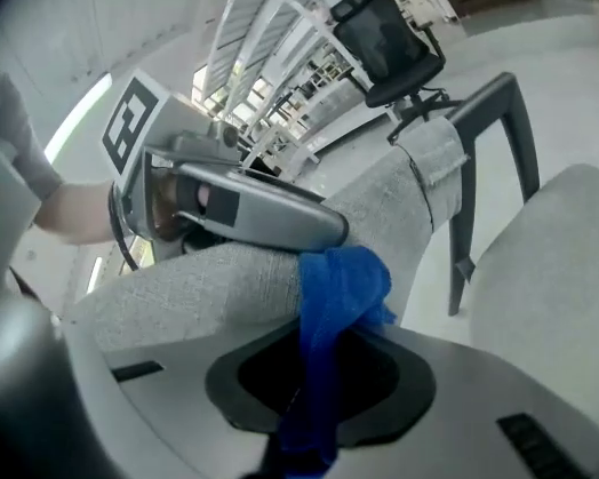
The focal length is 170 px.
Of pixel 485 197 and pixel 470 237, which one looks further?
pixel 485 197

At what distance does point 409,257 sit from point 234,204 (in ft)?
0.500

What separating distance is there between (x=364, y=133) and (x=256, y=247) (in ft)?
6.875

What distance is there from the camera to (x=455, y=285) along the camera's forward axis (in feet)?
0.931

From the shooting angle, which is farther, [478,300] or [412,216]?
[478,300]

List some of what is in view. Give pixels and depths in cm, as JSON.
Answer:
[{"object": "blue cloth", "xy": [336, 289], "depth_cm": 7.4}]

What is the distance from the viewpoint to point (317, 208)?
0.088m

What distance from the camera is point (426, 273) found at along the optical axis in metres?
0.592

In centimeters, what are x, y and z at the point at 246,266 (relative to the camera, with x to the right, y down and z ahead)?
(-3.0, 1.6, 9.8)

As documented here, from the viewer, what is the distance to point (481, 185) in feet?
1.616

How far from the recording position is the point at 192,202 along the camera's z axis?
9.8 centimetres

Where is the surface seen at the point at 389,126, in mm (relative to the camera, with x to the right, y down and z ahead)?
(834, -1101, 1342)

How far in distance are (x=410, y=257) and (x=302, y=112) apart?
2.165 meters

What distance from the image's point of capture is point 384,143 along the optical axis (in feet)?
4.201

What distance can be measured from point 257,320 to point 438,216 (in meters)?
0.183

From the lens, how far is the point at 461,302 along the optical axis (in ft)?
1.462

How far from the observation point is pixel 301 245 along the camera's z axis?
0.307ft

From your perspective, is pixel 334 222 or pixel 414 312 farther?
pixel 414 312
